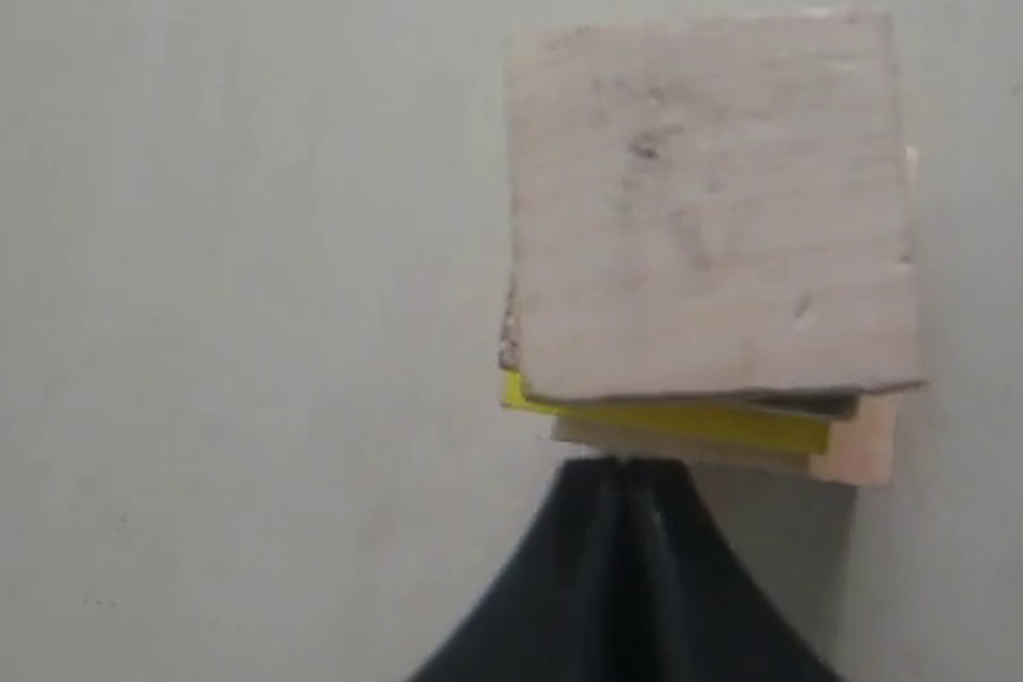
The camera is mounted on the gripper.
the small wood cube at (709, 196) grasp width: 4.0 centimetres
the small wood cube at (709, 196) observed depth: 11.0 centimetres
